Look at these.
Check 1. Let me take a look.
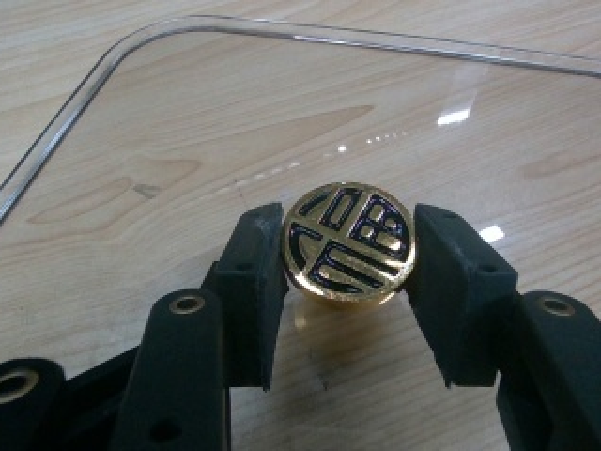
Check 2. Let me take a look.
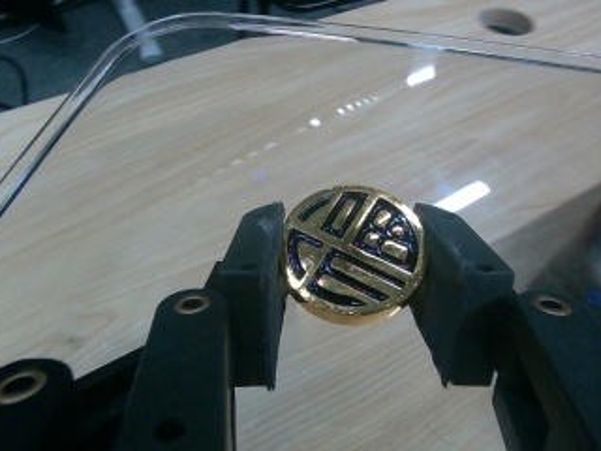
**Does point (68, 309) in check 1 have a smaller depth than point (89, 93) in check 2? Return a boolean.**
true

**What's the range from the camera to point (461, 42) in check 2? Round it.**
35 centimetres

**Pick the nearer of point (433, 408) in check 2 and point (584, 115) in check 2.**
point (433, 408) in check 2

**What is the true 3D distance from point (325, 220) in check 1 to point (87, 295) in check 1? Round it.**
9 centimetres

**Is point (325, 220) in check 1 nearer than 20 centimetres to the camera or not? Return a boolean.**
true

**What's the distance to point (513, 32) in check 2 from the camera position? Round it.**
37 centimetres

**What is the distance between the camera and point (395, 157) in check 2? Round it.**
27 centimetres

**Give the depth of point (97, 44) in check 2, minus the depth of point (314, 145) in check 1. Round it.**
130 centimetres

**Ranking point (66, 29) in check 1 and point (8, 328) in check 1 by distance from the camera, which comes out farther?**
point (66, 29) in check 1

